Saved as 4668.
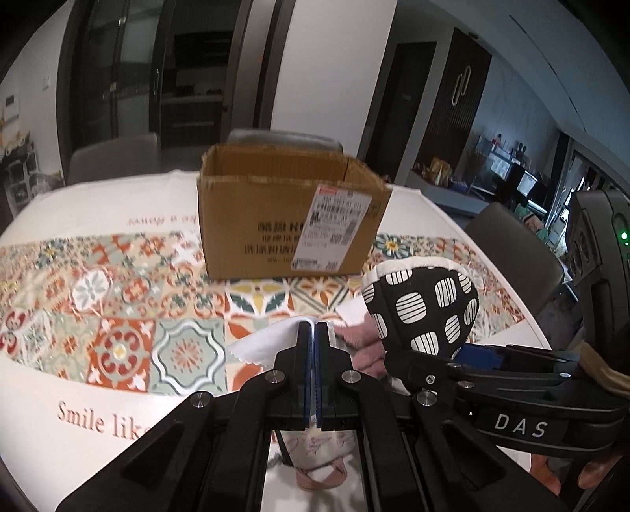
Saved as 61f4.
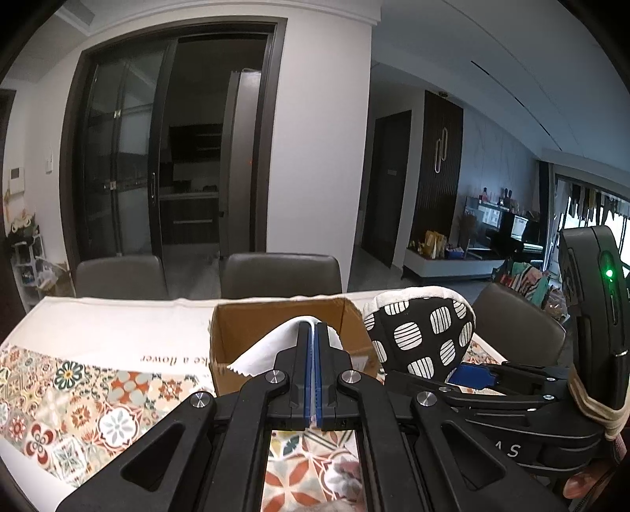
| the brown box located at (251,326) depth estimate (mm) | 401 |
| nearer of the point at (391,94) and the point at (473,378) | point at (473,378) |
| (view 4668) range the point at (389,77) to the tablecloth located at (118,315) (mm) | 3894 |
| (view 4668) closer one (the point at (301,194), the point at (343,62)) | point at (301,194) |
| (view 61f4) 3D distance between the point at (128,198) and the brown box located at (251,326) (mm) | 1500 |
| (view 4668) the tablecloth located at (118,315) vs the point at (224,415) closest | point at (224,415) |
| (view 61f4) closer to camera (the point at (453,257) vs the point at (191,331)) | point at (191,331) |
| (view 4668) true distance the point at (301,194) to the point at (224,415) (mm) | 235 |
